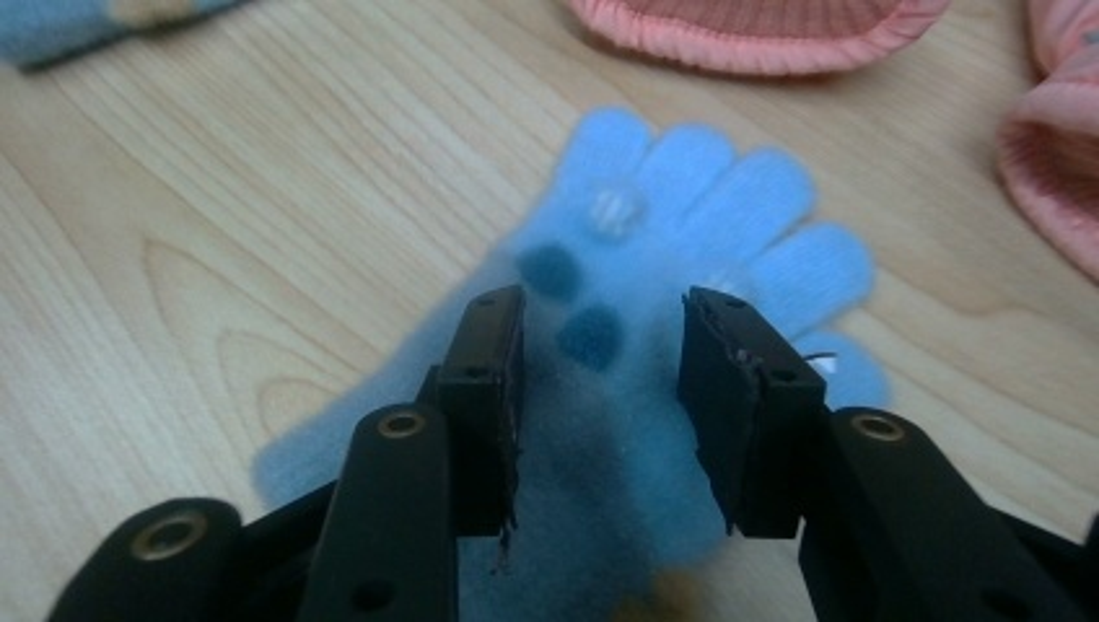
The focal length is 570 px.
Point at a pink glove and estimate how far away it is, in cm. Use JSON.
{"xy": [760, 37], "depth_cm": 14.7}
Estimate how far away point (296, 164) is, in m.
0.137
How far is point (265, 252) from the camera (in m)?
0.126
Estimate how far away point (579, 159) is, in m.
0.140
